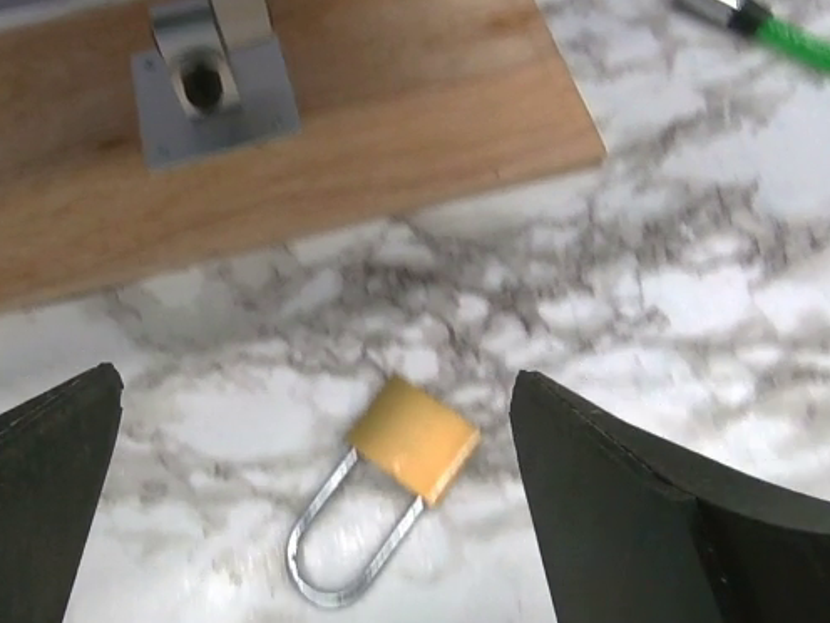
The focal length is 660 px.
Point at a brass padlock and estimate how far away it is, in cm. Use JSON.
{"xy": [407, 432], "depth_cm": 32.7}
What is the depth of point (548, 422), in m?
0.125
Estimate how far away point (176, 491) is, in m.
0.343
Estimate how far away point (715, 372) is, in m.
0.340
